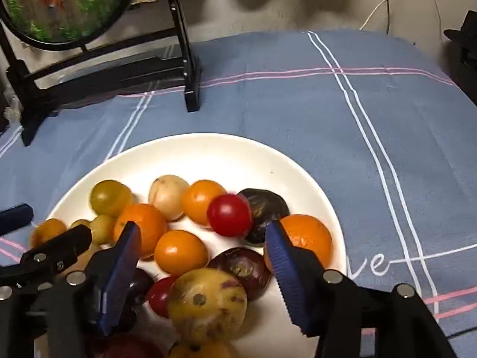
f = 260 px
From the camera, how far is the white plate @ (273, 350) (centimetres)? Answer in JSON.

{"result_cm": 12.8}

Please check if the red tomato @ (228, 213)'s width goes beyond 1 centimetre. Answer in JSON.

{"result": true}

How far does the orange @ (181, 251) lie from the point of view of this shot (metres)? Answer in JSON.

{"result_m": 0.172}

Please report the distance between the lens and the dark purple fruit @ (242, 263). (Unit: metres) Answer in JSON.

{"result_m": 0.163}

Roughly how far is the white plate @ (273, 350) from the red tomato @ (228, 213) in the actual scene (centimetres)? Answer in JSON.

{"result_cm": 9.8}

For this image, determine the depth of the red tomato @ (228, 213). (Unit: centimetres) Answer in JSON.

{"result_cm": 17.4}

